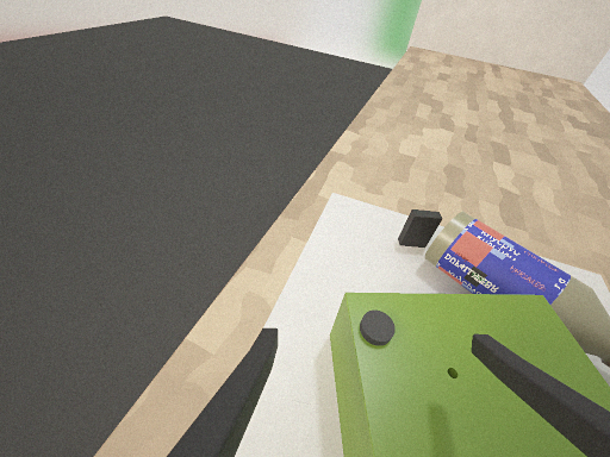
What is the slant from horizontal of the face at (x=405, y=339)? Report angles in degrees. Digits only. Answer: 0
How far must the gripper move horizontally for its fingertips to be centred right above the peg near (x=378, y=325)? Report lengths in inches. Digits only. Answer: 1.2
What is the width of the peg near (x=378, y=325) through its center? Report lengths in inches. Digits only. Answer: 0.9
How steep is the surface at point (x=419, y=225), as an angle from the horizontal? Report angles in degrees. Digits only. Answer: 90
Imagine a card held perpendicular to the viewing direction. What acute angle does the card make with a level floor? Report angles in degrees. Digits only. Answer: 46
